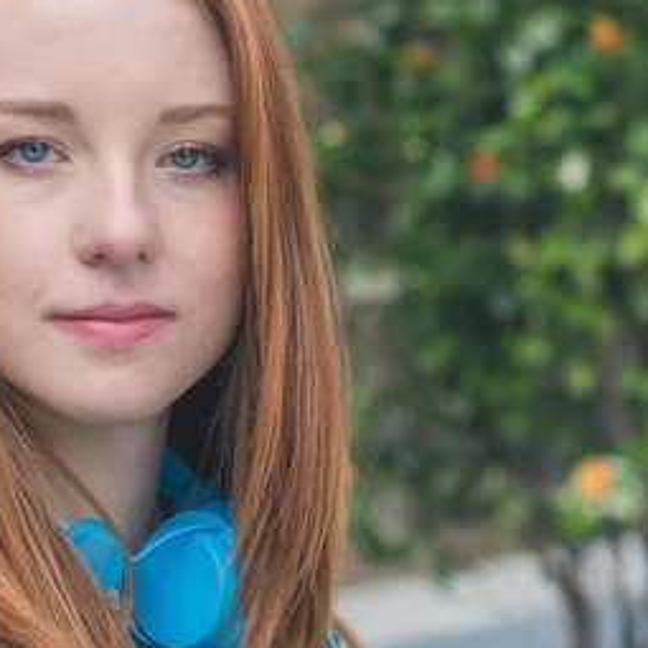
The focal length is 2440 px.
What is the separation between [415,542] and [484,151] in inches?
26.9

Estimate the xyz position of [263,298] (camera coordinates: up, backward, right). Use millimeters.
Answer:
(16, -1508, -38)

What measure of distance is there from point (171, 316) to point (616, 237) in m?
2.35

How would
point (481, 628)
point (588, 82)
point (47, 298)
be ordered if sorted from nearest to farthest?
1. point (47, 298)
2. point (588, 82)
3. point (481, 628)

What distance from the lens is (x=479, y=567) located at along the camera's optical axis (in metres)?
4.08

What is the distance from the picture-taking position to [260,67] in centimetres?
146

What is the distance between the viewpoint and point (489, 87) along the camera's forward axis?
12.5ft

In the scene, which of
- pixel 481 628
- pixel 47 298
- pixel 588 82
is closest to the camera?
pixel 47 298

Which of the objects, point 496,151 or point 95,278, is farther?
point 496,151

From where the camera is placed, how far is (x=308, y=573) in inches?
62.1

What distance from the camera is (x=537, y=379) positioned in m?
3.81

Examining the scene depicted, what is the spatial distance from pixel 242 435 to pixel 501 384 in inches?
87.8

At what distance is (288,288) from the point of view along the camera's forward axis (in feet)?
4.97

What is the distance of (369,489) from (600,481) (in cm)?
40

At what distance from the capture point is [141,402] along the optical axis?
145 centimetres

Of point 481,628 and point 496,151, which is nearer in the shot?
point 496,151

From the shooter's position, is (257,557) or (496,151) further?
(496,151)

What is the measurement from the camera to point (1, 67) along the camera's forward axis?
1408mm

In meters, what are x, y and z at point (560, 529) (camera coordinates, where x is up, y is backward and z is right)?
(-0.32, -3.81, 0.37)

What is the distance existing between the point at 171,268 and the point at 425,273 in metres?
2.42

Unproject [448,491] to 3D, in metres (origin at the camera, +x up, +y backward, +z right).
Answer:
(-0.27, -3.97, 0.20)

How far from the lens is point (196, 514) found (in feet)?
5.05

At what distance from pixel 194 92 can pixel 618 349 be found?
2471 mm
